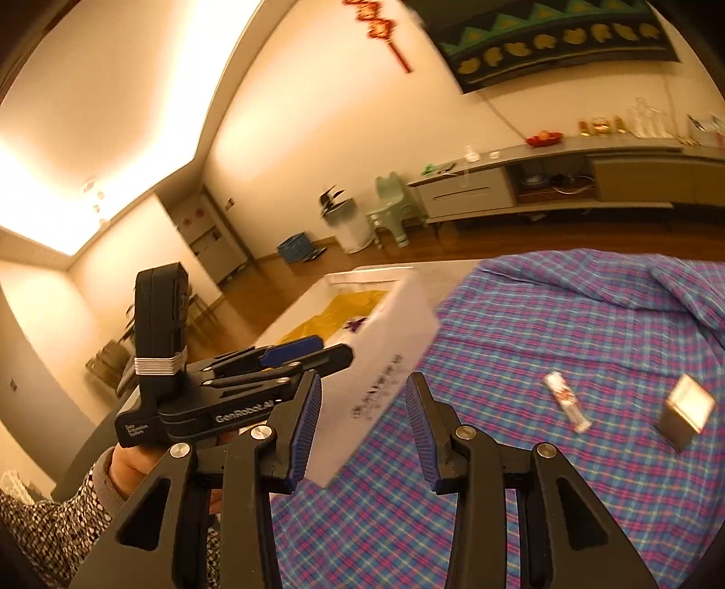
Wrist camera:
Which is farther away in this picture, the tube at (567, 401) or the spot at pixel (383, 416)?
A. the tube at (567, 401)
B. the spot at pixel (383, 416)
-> B.
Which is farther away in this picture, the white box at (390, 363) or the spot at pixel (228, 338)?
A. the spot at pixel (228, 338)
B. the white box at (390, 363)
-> A.
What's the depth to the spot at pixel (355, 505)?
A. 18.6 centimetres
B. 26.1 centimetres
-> B.
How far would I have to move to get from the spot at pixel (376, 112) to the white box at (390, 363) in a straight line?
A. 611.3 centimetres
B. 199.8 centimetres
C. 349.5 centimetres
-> B.
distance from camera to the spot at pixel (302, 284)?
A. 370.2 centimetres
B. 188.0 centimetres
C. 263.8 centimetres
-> C.
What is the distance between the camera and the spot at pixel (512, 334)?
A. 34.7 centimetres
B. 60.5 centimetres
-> A.
